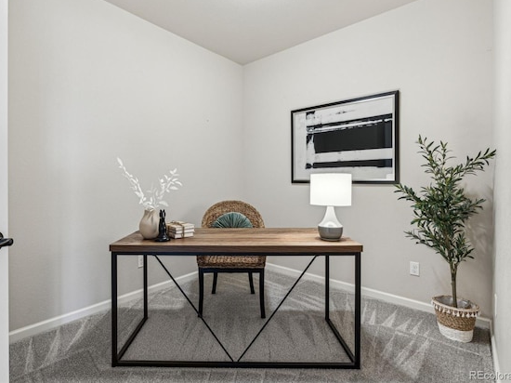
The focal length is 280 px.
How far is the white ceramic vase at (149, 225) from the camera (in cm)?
177.2
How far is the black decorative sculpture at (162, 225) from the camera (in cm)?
177.1
